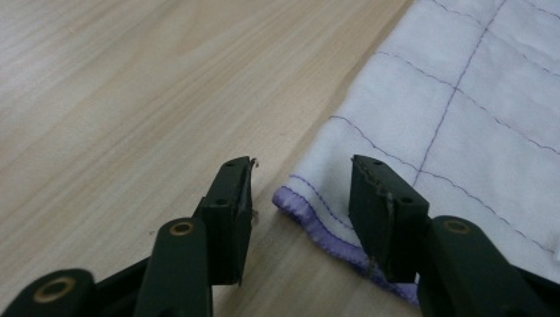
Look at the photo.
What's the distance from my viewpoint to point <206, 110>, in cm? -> 13.2 cm
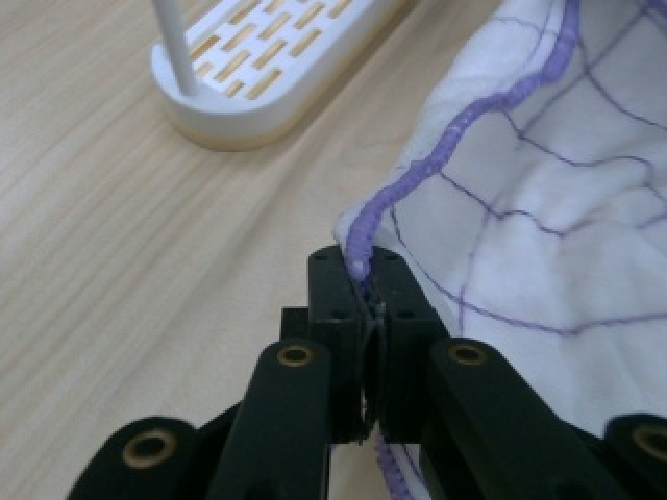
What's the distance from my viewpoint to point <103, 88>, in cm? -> 20.8 cm
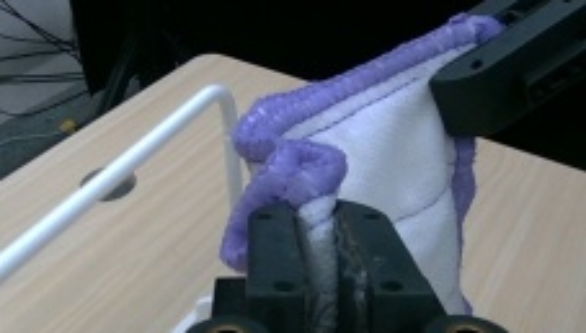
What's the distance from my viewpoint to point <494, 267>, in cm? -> 42.2 cm
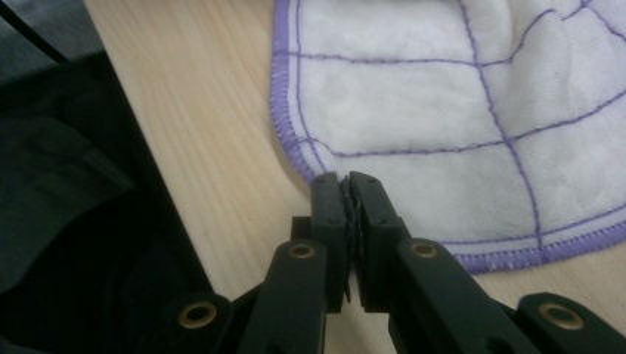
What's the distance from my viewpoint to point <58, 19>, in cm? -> 93.6 cm
